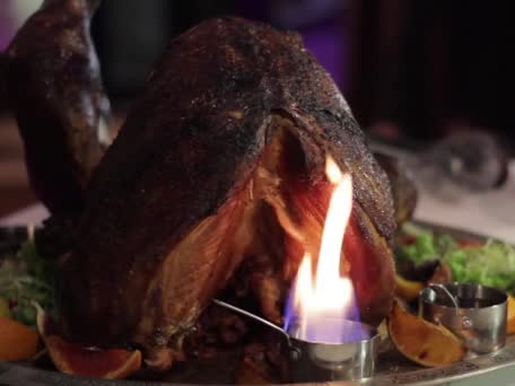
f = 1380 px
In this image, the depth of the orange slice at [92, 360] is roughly 87.0 centimeters.
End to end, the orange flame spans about 11.1 centimeters.
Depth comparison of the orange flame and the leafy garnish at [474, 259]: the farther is the leafy garnish.
